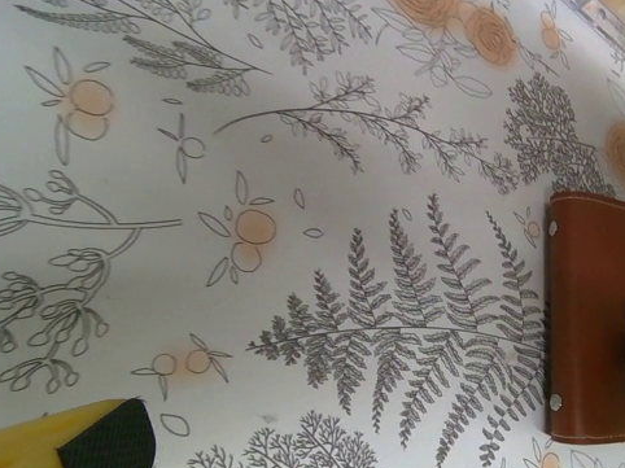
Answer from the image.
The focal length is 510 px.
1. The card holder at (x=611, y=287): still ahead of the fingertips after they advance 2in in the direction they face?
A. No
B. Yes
B.
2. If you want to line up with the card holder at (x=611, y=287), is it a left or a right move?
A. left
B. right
B.
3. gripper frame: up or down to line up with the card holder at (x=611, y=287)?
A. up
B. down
B.
